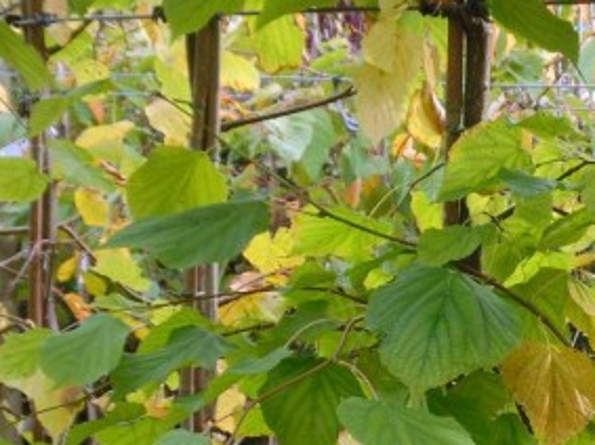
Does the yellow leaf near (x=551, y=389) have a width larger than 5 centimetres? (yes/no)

Yes

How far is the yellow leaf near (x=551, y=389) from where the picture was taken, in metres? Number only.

1.258

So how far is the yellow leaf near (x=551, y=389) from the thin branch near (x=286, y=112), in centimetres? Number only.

69.9

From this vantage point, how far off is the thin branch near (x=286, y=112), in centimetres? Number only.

172.2

